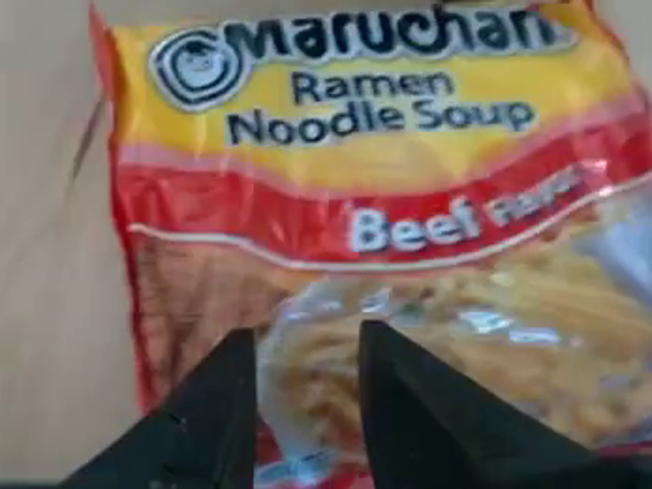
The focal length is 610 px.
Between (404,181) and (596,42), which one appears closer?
(404,181)

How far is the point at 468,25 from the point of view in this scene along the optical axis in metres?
0.142

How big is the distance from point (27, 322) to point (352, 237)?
7.4 cm

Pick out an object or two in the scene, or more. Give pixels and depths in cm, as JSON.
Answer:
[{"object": "red beef noodle packet", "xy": [391, 204], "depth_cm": 11.6}]

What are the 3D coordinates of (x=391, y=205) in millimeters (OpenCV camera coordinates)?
(12, -7, 116)

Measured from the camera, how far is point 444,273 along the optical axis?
0.375 feet

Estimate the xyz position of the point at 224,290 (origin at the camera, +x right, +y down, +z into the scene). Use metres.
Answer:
(-0.018, 0.008, 0.108)

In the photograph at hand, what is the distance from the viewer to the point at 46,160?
0.140 metres

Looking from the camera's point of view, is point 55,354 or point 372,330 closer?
point 372,330

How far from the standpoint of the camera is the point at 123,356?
0.129 m

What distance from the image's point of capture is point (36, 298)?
12.9 centimetres

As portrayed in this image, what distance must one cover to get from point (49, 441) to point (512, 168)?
108 millimetres

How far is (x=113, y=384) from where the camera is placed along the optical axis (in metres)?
0.127

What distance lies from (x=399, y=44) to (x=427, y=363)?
7.3 cm

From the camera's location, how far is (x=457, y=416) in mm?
75

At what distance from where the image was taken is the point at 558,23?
0.146m

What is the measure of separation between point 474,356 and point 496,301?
0.011 metres
